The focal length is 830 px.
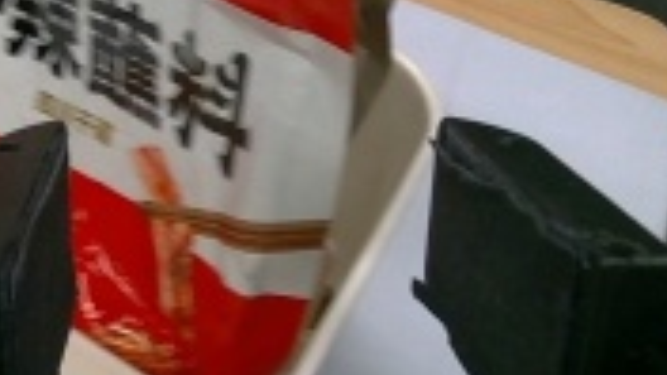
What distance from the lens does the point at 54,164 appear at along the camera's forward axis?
0.09 metres

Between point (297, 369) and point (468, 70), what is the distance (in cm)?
21.1

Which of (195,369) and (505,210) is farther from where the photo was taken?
(195,369)

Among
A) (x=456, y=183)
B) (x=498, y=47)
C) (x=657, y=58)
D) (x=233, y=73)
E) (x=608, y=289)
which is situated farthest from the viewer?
(x=657, y=58)

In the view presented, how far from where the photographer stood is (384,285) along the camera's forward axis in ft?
0.93

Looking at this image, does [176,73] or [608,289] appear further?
[176,73]

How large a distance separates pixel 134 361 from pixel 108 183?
4.3cm

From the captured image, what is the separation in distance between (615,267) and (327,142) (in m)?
0.08

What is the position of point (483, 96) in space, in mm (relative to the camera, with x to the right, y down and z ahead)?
(58, -37, 346)

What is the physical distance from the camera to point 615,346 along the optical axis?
0.08m

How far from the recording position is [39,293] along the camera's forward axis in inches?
3.09

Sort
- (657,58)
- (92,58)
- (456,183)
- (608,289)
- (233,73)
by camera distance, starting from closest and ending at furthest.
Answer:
(608,289), (456,183), (233,73), (92,58), (657,58)

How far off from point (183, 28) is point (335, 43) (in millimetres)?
37

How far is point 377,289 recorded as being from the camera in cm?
28.2

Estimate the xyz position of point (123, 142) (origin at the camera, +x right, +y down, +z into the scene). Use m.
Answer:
(-0.048, -0.010, 0.184)

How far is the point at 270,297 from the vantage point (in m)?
0.17

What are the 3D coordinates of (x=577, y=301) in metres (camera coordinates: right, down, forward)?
(0.020, 0.010, 0.076)

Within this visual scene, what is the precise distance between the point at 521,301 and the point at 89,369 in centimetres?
13.3

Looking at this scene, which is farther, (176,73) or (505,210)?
(176,73)

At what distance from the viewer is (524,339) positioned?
8.5 centimetres

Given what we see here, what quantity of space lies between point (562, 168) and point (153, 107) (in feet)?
0.34

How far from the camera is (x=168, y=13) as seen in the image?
16.1cm

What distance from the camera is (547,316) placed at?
8.1 centimetres
